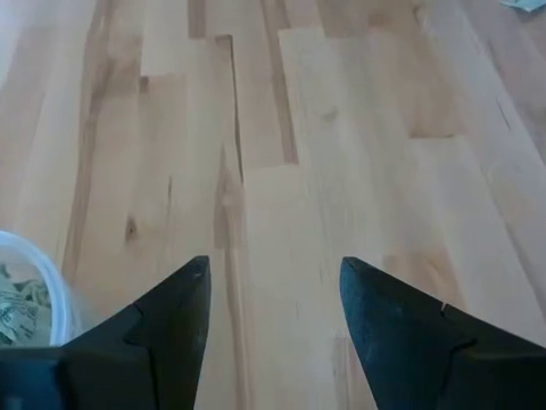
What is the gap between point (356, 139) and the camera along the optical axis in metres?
0.295

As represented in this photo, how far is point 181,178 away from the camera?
27.9cm

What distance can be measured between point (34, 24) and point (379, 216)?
15.44 inches

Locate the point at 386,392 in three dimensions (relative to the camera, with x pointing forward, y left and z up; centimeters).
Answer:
(8.2, -2.5, -4.1)

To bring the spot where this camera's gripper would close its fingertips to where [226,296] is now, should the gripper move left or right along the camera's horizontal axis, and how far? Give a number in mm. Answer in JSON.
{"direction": "left", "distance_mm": 31}

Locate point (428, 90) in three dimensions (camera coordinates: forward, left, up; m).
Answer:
(0.317, -0.128, 0.095)

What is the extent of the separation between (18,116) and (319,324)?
0.306 meters

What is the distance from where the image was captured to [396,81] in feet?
1.058

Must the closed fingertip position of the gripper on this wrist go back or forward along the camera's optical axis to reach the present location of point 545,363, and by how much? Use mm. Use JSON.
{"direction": "back", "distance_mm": 65}

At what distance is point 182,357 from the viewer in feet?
0.239

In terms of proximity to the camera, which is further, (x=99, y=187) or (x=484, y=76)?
(x=484, y=76)

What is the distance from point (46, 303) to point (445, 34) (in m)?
0.380

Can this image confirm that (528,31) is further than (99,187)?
Yes

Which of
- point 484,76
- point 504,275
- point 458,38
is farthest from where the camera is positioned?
point 458,38

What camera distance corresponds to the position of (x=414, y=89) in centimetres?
31.8

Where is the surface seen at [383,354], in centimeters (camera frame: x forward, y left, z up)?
(8.2, -2.4, -3.3)

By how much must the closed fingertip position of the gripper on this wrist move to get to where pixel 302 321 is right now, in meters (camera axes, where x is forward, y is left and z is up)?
(0.121, -0.017, -0.052)

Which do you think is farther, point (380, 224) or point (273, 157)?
point (273, 157)

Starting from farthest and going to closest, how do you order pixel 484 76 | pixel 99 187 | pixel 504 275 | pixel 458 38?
pixel 458 38 → pixel 484 76 → pixel 99 187 → pixel 504 275

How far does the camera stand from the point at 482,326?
0.069 meters

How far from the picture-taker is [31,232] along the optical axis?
0.844 ft

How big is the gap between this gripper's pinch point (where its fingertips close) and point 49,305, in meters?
0.126

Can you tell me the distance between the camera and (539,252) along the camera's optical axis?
0.826 feet

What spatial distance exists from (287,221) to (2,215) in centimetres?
21.6

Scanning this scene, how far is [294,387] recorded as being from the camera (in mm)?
213

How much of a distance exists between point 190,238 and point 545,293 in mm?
229

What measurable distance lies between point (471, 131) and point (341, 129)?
99 millimetres
